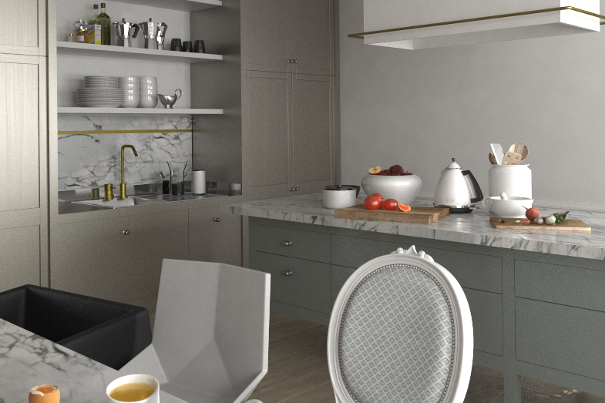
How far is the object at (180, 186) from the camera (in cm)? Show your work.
Edges: (160, 176), (205, 176)
Physical size ~ 29.8 cm
Size in the image = 205 - 160 = 45 px
Focal length ~ 680 px
Depth = focal length * physical size / size in the image = 680 * 29.8 / 45 = 450.3 cm
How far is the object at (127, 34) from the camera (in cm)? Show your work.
Edges: (124, 19), (124, 47)
Physical size ~ 17.3 cm
Size in the image = 47 - 19 = 28 px
Depth = focal length * physical size / size in the image = 680 * 17.3 / 28 = 420.1 cm
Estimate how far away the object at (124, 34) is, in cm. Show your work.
Edges: (124, 18), (124, 46)
Physical size ~ 18.0 cm
Size in the image = 46 - 18 = 28 px
Depth = focal length * physical size / size in the image = 680 * 18.0 / 28 = 437.1 cm
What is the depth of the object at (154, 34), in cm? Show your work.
Edges: (151, 18), (151, 48)
Physical size ~ 19.1 cm
Size in the image = 48 - 18 = 30 px
Depth = focal length * physical size / size in the image = 680 * 19.1 / 30 = 432.9 cm
